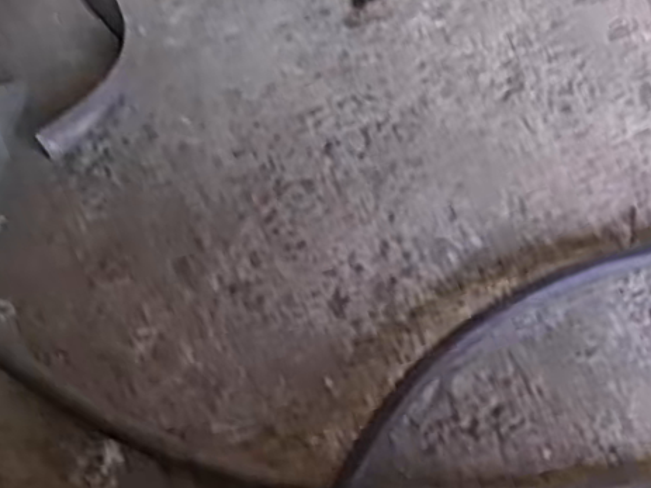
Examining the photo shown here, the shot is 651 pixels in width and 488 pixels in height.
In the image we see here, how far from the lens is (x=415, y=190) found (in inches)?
26.27

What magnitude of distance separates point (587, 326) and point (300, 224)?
20.6 cm

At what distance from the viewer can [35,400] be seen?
22.41 inches

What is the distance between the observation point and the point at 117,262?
2.075 ft

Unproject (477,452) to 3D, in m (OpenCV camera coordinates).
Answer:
(0.093, 0.128, 0.569)

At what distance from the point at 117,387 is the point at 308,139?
23.3cm

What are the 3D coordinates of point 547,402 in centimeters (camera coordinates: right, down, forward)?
(14.1, 10.1, 58.7)

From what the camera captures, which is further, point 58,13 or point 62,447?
point 58,13

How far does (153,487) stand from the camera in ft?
1.819

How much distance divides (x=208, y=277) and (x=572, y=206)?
0.860 ft

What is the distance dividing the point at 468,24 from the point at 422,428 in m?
0.340

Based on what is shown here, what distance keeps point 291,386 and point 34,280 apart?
7.40 inches

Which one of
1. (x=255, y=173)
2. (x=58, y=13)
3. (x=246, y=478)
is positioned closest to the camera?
(x=246, y=478)

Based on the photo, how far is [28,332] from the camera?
595mm

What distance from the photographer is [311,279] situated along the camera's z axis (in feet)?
2.065

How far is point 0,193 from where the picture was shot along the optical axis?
0.650 meters

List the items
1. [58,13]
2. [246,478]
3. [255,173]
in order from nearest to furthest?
[246,478], [255,173], [58,13]

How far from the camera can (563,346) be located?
0.605 metres

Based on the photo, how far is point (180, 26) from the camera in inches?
29.14

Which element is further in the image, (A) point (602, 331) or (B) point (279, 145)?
(B) point (279, 145)

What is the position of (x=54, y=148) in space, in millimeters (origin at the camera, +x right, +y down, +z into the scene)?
(-200, -70, 674)

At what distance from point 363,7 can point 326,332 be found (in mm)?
290

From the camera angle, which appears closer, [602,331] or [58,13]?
[602,331]
